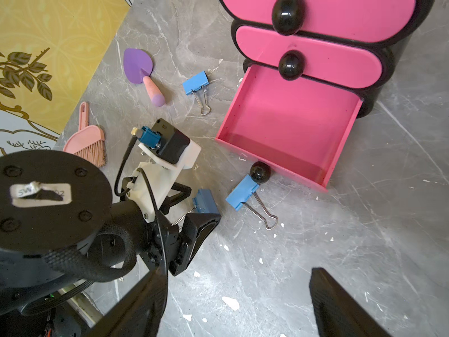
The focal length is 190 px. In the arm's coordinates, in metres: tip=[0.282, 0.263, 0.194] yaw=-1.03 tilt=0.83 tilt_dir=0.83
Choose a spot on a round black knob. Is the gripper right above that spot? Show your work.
Round black knob: pixel (287, 20)
Where the gripper would land: (276, 252)
Error right in the image ≈ 0.039 m
Error up in the image ≈ 0.187 m
Image right, in the arm's axes = (cos(yaw), sin(yaw)) = (cos(-1.03), sin(-1.03)) = (0.515, -0.857)
Image up, in the arm's axes = (-sin(yaw), cos(yaw)) = (0.857, 0.515)
Move = error right · image right + error up · image up = 0.039 · (0.515, -0.857) + 0.187 · (0.857, 0.515) = (0.180, 0.063) m
New position = tip + move = (0.282, 0.263) + (0.180, 0.063) = (0.462, 0.326) m
Length of the move = √(0.180² + 0.063²) = 0.191 m
Lined up (within 0.02 m)? 0.191 ≥ 0.02, so no
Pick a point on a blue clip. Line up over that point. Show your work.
Blue clip: pixel (240, 194)
Where the gripper would land: (276, 252)
Error right in the image ≈ -0.047 m
Error up in the image ≈ 0.076 m
Image right, in the arm's axes = (cos(yaw), sin(yaw)) = (cos(-1.03), sin(-1.03)) = (0.515, -0.857)
Image up, in the arm's axes = (-sin(yaw), cos(yaw)) = (0.857, 0.515)
Move = error right · image right + error up · image up = -0.047 · (0.515, -0.857) + 0.076 · (0.857, 0.515) = (0.041, 0.079) m
New position = tip + move = (0.282, 0.263) + (0.041, 0.079) = (0.323, 0.342) m
Length of the move = √(0.041² + 0.079²) = 0.089 m
Already lined up (within 0.02 m)? 0.089 ≥ 0.02, so no
